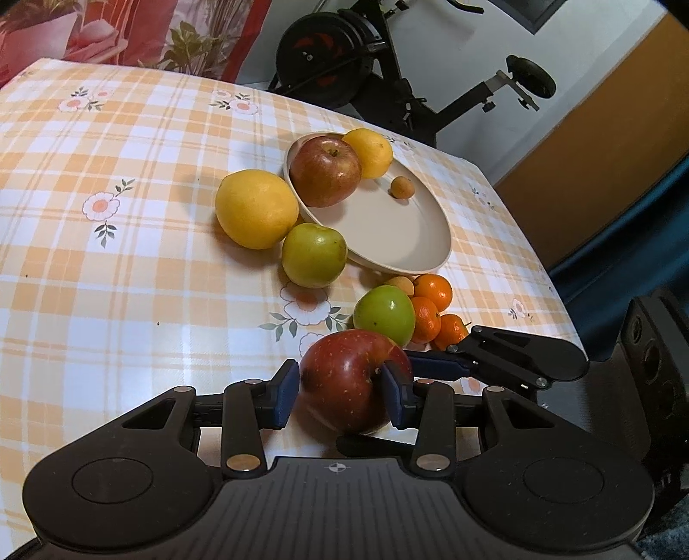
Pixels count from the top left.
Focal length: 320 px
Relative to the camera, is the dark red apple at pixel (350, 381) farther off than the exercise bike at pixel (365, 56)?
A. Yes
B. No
B
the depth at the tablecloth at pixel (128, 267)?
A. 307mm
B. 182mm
B
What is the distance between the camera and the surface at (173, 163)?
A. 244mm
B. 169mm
A
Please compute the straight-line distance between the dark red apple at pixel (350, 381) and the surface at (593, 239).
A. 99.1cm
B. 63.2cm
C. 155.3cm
A
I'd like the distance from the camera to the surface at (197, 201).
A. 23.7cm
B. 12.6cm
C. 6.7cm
A
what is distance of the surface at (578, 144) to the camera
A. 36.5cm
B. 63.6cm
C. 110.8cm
B
